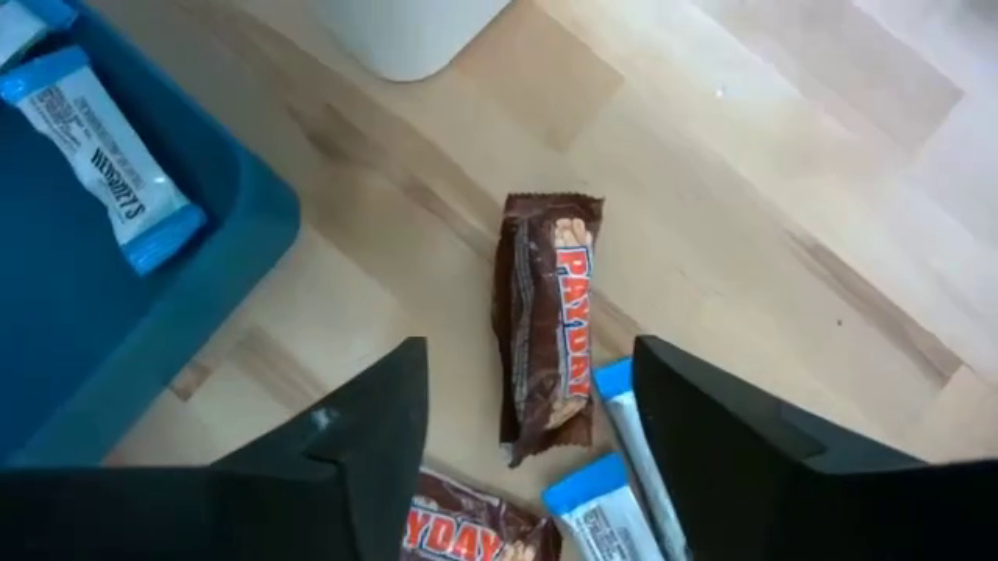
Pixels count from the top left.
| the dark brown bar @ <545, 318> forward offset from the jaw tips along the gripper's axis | 2.8 inches |
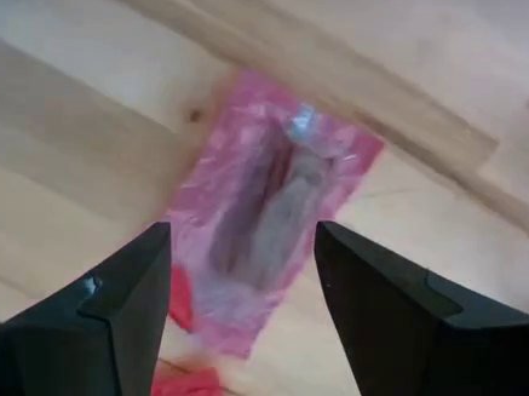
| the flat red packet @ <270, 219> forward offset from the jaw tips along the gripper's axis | 2.1 inches |
